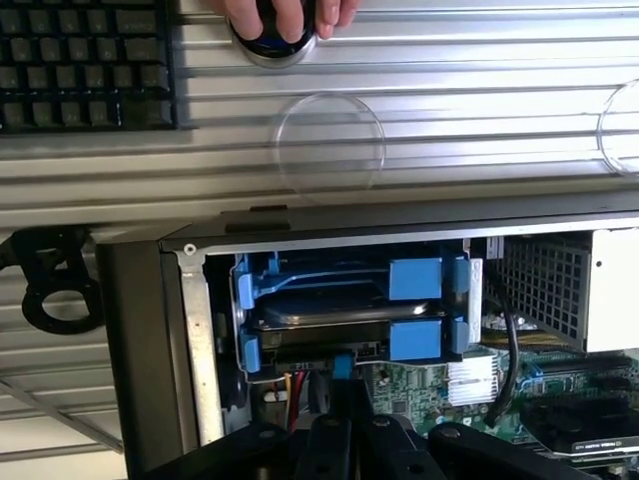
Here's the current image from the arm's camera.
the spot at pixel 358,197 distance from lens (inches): 14
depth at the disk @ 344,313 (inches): 8
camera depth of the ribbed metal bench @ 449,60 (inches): 13
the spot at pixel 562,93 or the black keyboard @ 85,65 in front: black keyboard @ 85,65
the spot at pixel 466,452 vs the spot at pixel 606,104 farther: spot at pixel 606,104
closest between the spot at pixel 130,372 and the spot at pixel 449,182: spot at pixel 130,372
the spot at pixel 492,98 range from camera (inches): 14
